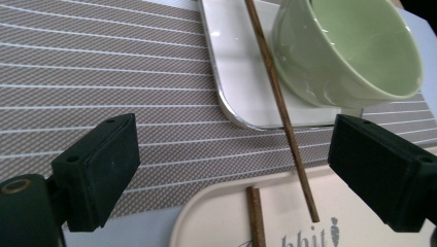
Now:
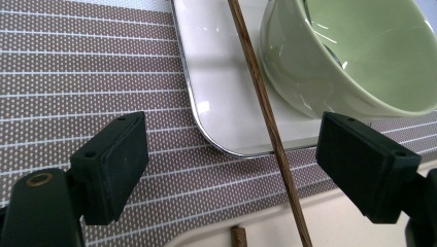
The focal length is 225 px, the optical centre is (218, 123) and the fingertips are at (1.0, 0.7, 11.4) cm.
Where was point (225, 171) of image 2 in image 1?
[241, 144]
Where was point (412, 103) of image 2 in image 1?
[401, 89]
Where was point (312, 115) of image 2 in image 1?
[315, 102]
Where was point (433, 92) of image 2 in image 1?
[416, 82]
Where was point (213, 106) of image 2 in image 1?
[231, 90]
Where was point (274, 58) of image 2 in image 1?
[285, 53]
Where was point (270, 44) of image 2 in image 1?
[281, 42]
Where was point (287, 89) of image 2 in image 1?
[294, 78]
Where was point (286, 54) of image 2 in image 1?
[295, 48]
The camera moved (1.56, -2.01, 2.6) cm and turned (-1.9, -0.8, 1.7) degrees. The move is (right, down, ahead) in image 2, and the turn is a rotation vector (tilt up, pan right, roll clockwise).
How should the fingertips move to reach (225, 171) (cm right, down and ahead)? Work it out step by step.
Same point in image 1: (241, 144)
Lens distortion: small
Corrected for the turn = (241, 144) rotated by (1.9, 0.8, -1.7) degrees = (245, 136)
Disparity in y = 136 - 171 = -35 px
Pixels from centre = 136 - 123 = 13 px
Depth = (focal length * move down - pixels from centre * move ahead) / disparity = (225 * (-2.01) - 13 * 2.6) / (-35) = (-452.25 - 33.8) / (-35) = -486.05 / (-35) = 13.9 cm
Right of the camera = (x - centre x) * depth / focal length = (225 - 218) * 13.9 / 225 = 0.4 cm
Down from the camera = (y - centre y) * depth / focal length = (171 - 123) * 13.9 / 225 = 3.0 cm
Offset = (right, down, depth) - fingertips = (0.4, 3.0, 13.9) - (1.0, 0.7, 11.4) = (-0.6, 2.3, 2.5) cm
Between the fingers? no
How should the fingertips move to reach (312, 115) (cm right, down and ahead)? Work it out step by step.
Same point in image 1: (315, 102)
Lens distortion: small
Corrected for the turn = (315, 102) rotated by (1.9, 0.8, -1.7) degrees = (318, 91)
Disparity in y = 91 - 115 = -24 px
Pixels from centre = 91 - 123 = -32 px
Depth = (focal length * move down - pixels from centre * move ahead) / disparity = (225 * (-2.01) - (-32) * 2.6) / (-24) = (-452.25 - (-83.2)) / (-24) = -369.05 / (-24) = 15.4 cm
Right of the camera = (x - centre x) * depth / focal length = (312 - 218) * 15.4 / 225 = 6.4 cm
Down from the camera = (y - centre y) * depth / focal length = (115 - 123) * 15.4 / 225 = -0.5 cm
Offset = (right, down, depth) - fingertips = (6.4, -0.5, 15.4) - (1.0, 0.7, 11.4) = (5.4, -1.2, 4.0) cm
Between the fingers? no
